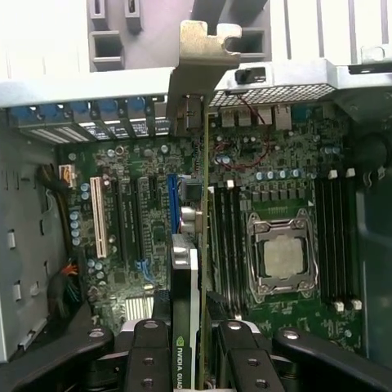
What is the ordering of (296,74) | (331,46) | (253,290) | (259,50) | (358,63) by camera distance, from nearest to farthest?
1. (296,74)
2. (358,63)
3. (259,50)
4. (253,290)
5. (331,46)

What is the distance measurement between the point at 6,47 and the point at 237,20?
0.27m

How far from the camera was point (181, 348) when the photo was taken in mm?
126

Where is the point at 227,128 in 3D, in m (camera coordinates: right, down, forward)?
(0.034, -0.073, 0.355)

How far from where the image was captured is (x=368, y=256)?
14.42 inches

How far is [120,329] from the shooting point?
1.147 ft

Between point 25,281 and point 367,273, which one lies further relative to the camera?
point 367,273

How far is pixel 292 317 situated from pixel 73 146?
31.3cm

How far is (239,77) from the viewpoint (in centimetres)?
20.7

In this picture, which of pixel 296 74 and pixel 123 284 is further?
pixel 123 284

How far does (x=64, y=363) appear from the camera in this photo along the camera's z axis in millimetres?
81

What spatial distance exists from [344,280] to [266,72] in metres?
0.27

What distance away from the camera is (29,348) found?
0.737 ft

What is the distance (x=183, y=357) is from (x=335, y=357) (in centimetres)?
6.0

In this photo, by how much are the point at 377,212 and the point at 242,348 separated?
1.029ft

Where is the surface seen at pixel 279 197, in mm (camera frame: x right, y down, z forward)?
(92, 1, 365)

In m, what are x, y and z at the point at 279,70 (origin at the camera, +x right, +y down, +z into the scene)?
(0.053, -0.080, 0.210)

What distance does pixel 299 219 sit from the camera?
1.202 ft

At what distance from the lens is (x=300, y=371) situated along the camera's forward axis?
96 mm

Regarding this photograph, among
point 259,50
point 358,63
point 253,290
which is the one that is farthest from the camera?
point 253,290

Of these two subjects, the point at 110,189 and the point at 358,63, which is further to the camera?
the point at 110,189

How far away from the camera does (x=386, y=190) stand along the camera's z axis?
1.089ft

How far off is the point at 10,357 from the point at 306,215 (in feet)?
1.02
